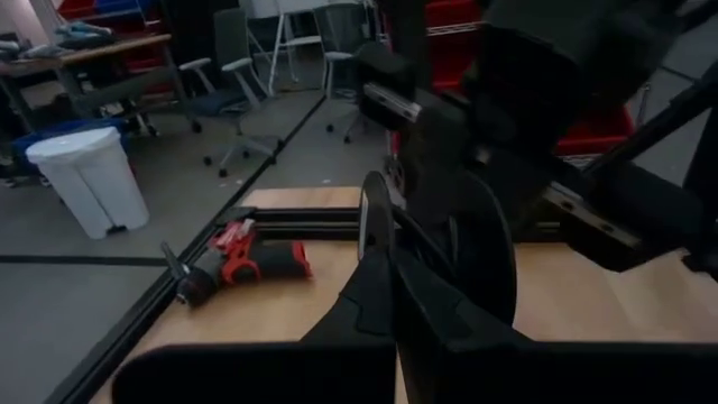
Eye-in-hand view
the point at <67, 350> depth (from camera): 156 centimeters.
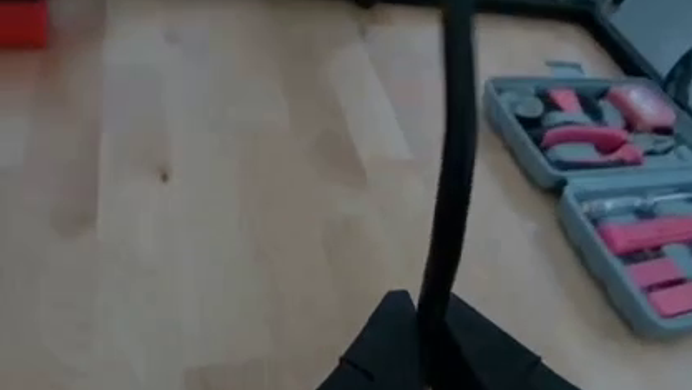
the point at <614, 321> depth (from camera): 34 centimeters.
